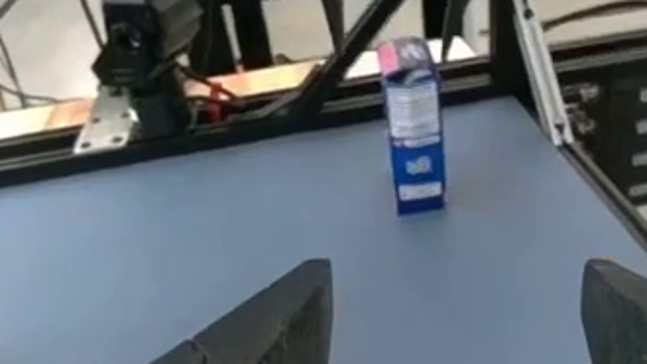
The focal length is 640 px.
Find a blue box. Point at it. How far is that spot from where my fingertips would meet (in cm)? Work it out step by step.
Where the fingertips would meet: at (460, 286), depth ≈ 11.0 cm
Blue box: at (406, 61), depth ≈ 47.0 cm
Ahead = object depth − fingertip depth = 47.0 − 11.0 = 36.0 cm
Right of the fingertips ≈ -0.6 cm
Down from the fingertips ≈ -10.2 cm
Distance = √(ahead² + right² + down²) = √(36.0² + (-0.6)² + (-10.2)²) = 37.4 cm
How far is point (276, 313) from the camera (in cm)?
8.2
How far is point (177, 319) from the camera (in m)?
0.44
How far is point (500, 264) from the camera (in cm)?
46.2
